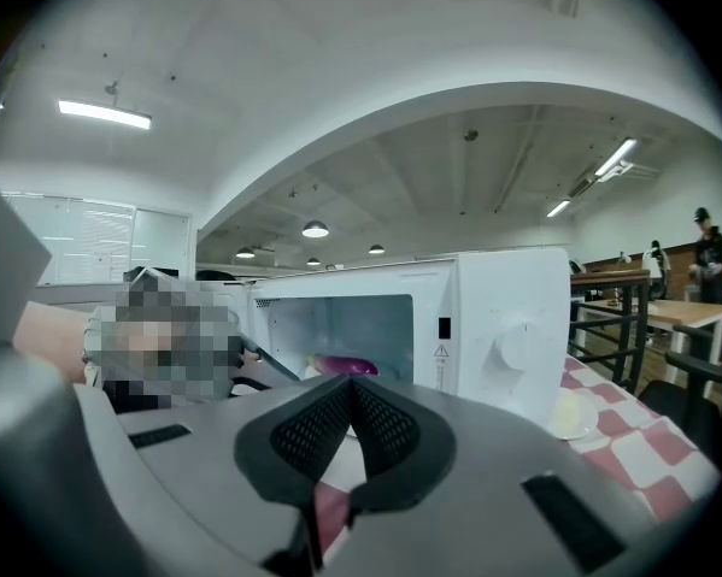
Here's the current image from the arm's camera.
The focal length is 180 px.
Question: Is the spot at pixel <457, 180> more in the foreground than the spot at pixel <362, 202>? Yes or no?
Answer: Yes.

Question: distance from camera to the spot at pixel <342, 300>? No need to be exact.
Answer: Approximately 21 in.

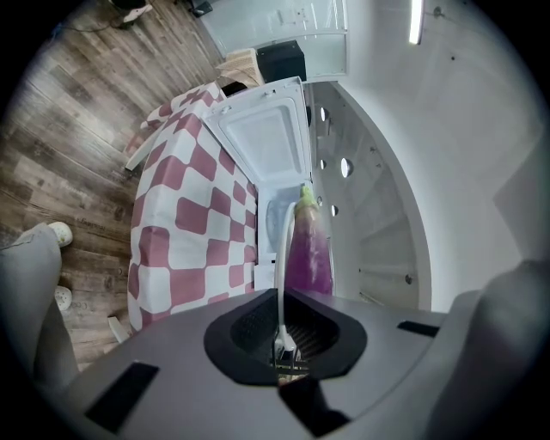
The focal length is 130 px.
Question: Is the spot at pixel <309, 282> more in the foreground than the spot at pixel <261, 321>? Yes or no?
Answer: No.

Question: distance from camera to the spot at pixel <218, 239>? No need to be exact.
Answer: Approximately 12 in.

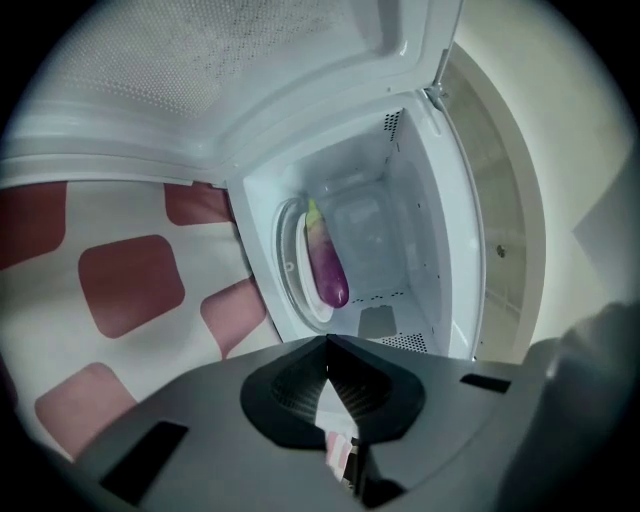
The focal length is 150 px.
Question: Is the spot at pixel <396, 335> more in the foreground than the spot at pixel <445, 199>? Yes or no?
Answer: No.

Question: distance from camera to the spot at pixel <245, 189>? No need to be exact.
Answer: Approximately 6 in.

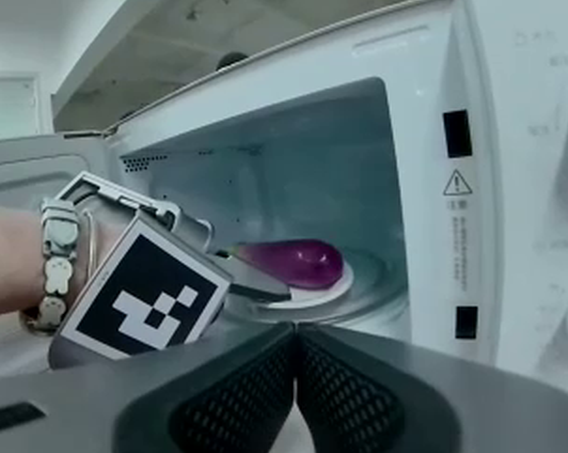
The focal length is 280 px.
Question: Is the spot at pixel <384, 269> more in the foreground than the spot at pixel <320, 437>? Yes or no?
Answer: No.

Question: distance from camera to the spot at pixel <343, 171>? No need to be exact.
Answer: Approximately 17 in.

